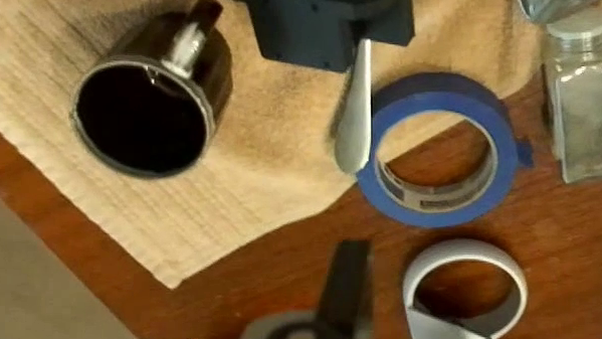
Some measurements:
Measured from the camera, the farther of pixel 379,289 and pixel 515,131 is pixel 379,289.
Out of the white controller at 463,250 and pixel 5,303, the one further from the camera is pixel 5,303.
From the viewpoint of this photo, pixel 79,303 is 1.723 m away.
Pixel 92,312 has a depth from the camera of 1.735 m.
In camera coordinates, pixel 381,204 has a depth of 0.501 m.
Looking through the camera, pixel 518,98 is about 0.467 m away.
